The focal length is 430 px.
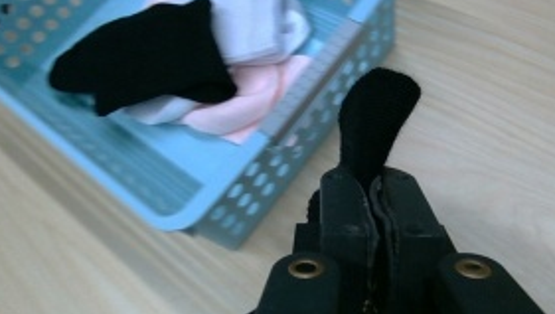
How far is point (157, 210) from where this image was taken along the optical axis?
0.23 metres

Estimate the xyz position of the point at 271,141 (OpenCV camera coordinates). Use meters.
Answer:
(-0.002, -0.008, 0.213)

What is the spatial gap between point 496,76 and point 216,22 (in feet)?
0.69

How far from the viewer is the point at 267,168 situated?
25.2 cm

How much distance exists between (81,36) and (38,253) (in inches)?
7.91

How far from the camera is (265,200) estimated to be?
0.27 metres

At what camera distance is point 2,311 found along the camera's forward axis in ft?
1.02

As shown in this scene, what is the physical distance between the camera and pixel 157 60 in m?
0.33

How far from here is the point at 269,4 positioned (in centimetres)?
32.4

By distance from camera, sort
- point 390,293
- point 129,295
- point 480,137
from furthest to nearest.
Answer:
point 129,295
point 480,137
point 390,293

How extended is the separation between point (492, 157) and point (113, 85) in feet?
0.88

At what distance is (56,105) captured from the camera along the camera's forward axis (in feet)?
1.25

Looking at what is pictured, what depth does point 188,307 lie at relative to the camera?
0.27 meters

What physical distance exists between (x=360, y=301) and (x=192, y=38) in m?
0.28

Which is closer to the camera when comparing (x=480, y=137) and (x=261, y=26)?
(x=480, y=137)

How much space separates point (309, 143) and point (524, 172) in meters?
0.14

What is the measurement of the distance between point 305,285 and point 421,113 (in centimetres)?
24.2

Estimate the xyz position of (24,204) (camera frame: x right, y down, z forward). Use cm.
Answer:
(-19.0, 3.7, 34.7)

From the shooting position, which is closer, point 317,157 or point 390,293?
point 390,293

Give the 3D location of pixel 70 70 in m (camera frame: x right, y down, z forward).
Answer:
(-0.165, -0.069, 0.368)

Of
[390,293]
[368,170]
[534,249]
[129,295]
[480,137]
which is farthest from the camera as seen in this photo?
[129,295]

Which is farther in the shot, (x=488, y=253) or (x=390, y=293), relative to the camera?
(x=488, y=253)

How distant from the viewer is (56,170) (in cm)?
35.3
